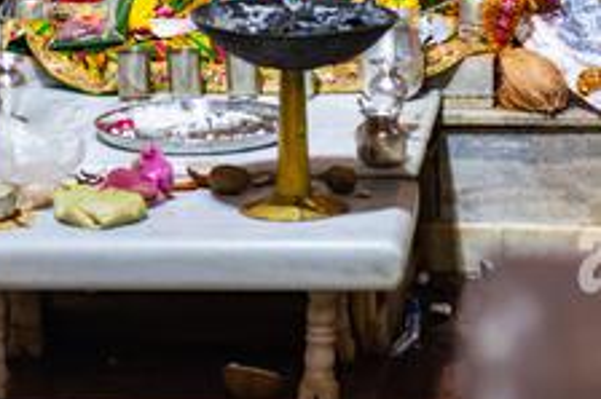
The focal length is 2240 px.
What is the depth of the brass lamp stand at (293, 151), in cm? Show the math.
Edge pixels: (281, 71), (326, 217)
True size ≈ 38.3 cm
Size in pixels = √((326 - 281)² + (217 - 71)²) = 153 px
Depth = focal length · true size / size in pixels = 2240 · 38.3 / 153 = 560.7 cm
